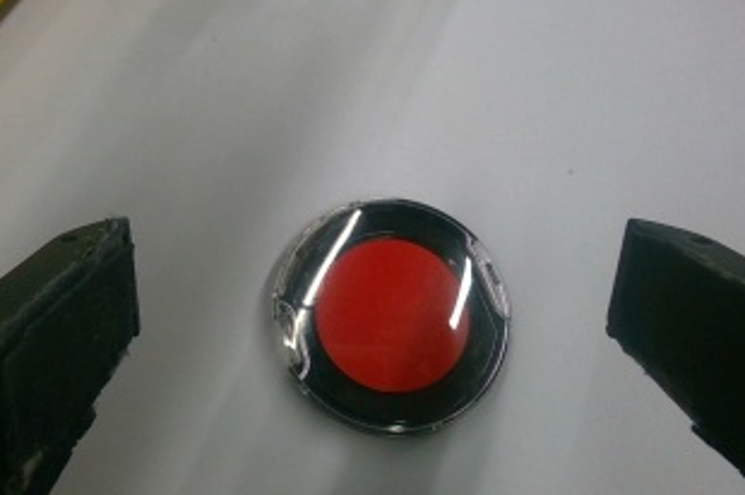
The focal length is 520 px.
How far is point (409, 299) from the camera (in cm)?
14.1
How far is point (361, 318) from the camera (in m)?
0.138
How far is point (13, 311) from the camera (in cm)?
6.3
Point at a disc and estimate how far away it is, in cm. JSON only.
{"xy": [390, 315], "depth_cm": 13.9}
